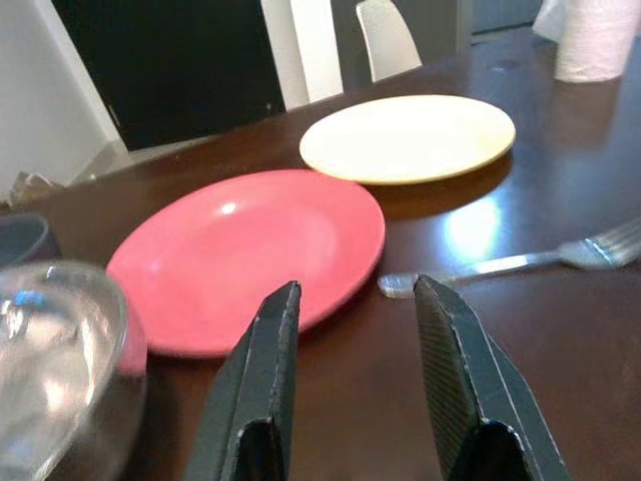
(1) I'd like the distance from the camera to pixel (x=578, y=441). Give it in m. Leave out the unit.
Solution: 0.165
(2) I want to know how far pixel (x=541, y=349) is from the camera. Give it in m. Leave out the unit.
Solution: 0.203
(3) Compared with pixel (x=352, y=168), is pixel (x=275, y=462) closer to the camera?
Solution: yes
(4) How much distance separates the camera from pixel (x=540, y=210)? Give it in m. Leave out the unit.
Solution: 0.296
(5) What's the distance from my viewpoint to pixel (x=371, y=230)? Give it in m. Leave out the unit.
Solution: 0.287
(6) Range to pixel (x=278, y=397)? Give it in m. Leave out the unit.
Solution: 0.069
